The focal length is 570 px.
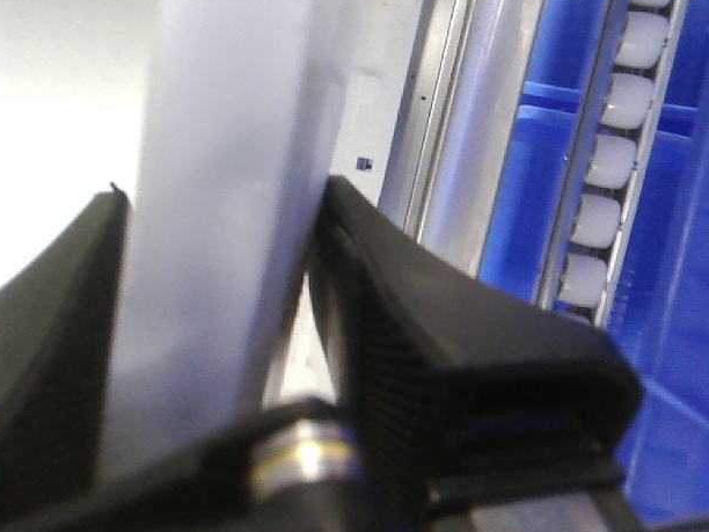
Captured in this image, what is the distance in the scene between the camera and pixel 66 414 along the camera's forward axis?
0.249 feet

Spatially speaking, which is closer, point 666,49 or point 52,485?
point 52,485

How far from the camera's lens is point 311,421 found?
0.06 meters

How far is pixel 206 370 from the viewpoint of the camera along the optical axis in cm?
8.9

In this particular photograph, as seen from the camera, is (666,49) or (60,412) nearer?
(60,412)

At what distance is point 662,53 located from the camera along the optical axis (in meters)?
0.30

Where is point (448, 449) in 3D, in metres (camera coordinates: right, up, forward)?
(0.010, -0.020, 0.063)

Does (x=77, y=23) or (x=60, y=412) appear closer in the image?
(x=60, y=412)

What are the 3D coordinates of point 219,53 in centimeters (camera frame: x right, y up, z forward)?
(-1.9, 3.0, 8.0)

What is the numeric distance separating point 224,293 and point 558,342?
0.05m

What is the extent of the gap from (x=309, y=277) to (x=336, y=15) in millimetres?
55

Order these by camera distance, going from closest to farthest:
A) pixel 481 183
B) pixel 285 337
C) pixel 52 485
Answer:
pixel 52 485, pixel 285 337, pixel 481 183

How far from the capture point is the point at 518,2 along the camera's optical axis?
0.27m

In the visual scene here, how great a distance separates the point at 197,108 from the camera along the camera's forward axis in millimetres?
82

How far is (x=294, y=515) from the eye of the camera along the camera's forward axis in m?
0.05

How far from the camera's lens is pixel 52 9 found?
272 millimetres

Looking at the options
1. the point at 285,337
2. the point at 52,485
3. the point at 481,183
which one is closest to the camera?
the point at 52,485

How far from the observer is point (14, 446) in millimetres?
61

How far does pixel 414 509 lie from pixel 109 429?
51 millimetres

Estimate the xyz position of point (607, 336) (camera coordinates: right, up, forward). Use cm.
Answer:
(2.9, -0.8, 6.6)

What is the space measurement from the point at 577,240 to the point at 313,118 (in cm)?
24.8

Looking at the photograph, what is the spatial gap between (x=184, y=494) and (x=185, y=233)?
40 mm

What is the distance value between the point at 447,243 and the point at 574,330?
0.674 ft
